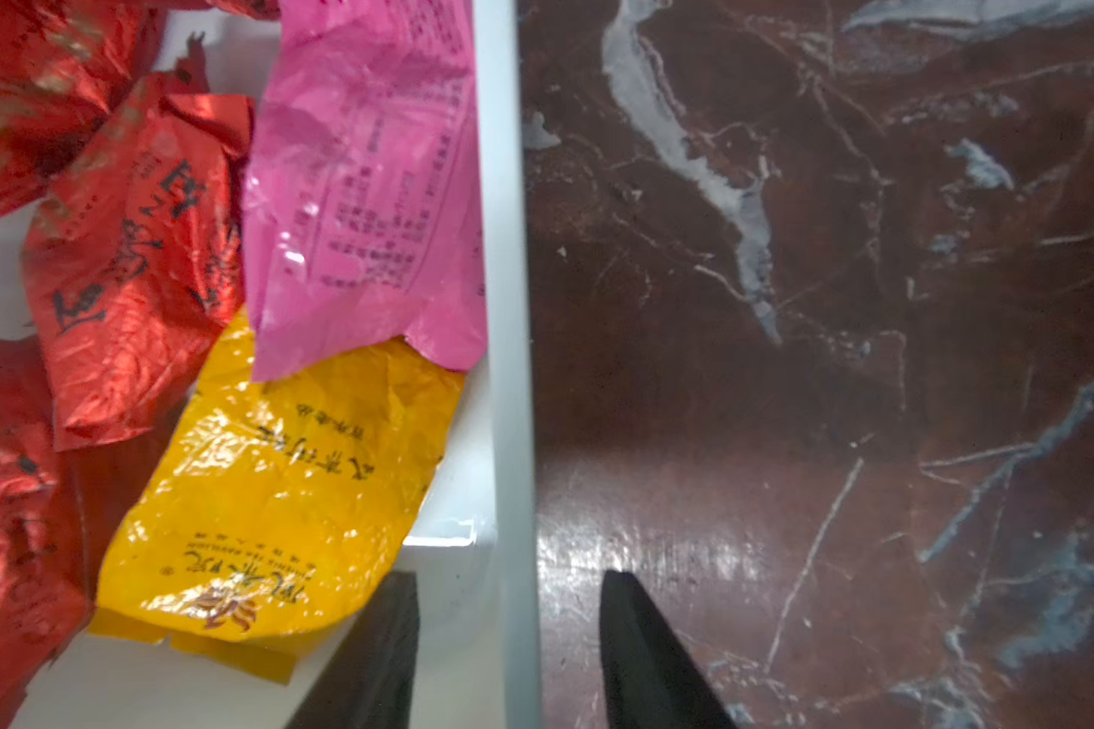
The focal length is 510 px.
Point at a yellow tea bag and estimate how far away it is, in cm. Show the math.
Location: (269, 523)
Opposite edges: (170, 446), (392, 562)
Span in pixels = √((392 − 170)² + (562 − 446)²) = 250 px
Actual span ≈ 5.7 cm
Depth = focal length × actual span ÷ span in pixels = 510 × 5.7 ÷ 250 = 11.6 cm
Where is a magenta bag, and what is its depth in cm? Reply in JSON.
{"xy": [360, 203], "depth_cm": 8.8}
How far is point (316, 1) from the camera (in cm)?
10.6
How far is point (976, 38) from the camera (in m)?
0.118
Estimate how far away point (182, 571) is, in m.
0.121
